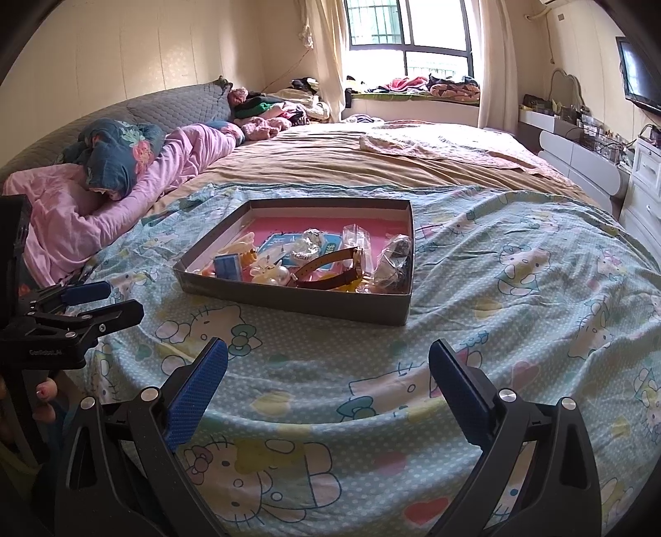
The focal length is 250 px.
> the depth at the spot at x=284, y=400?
0.187 m.
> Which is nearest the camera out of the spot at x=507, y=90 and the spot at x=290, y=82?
The spot at x=507, y=90.
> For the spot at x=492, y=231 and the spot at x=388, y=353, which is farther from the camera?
The spot at x=492, y=231.
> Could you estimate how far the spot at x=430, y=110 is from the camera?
2.170 m.
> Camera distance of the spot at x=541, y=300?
0.221 m.
